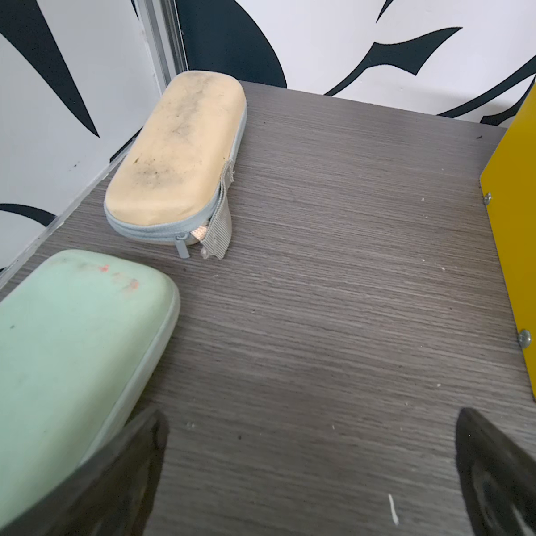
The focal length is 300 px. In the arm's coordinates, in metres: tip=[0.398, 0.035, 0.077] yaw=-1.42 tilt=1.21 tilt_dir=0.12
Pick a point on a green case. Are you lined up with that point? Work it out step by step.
Green case: at (32, 391)
Spot straight below the gripper: (293, 470)
Offset right in the picture ≈ -0.104 m
Offset up in the picture ≈ 0.018 m
Picture right, in the arm's axes = (cos(yaw), sin(yaw)) = (cos(-1.42), sin(-1.42)) = (0.150, -0.989)
Picture up, in the arm's axes = (-sin(yaw), cos(yaw)) = (0.989, 0.150)
Move = offset right × picture right + offset up × picture up = -0.104 × (0.150, -0.989) + 0.018 × (0.989, 0.150) = (0.002, 0.106) m
Goal = tip + move = (0.398, 0.035) + (0.002, 0.106) = (0.400, 0.141) m
Distance to move = √(0.002² + 0.106²) = 0.106 m
Lined up (within 0.02 m)? 0.106 ≥ 0.02, so no
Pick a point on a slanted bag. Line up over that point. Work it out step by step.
Slanted bag: at (166, 196)
Spot straight below the gripper: (293, 470)
Offset right in the picture ≈ -0.086 m
Offset up in the picture ≈ 0.128 m
Picture right, in the arm's axes = (cos(yaw), sin(yaw)) = (cos(-1.42), sin(-1.42)) = (0.150, -0.989)
Picture up, in the arm's axes = (-sin(yaw), cos(yaw)) = (0.989, 0.150)
Move = offset right × picture right + offset up × picture up = -0.086 × (0.150, -0.989) + 0.128 × (0.989, 0.150) = (0.114, 0.104) m
Goal = tip + move = (0.398, 0.035) + (0.114, 0.104) = (0.512, 0.139) m
Distance to move = √(0.114² + 0.104²) = 0.154 m
Lined up to begin with (within 0.02 m)? 0.154 ≥ 0.02, so no
